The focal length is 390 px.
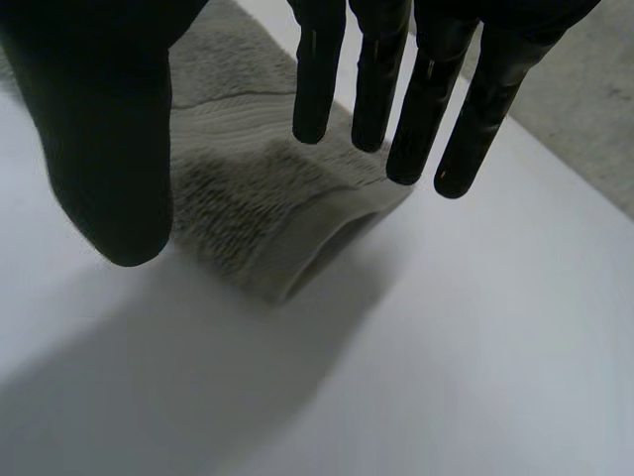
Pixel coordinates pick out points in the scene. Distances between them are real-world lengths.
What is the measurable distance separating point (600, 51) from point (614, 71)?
32mm

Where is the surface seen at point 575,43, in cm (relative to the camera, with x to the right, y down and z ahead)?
(34.4, -25.2, 50.8)

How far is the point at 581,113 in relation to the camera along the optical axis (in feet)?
1.741

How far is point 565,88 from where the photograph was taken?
53.1 centimetres

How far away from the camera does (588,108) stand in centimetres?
52.4

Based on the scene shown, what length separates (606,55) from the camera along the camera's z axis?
49.5cm

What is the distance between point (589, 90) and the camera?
0.517 meters

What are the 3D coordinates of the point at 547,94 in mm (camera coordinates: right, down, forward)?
(329, -197, 544)

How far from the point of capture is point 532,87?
551 millimetres

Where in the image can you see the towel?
(248,198)

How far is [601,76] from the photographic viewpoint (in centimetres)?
50.5

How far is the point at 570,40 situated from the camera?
0.508 metres
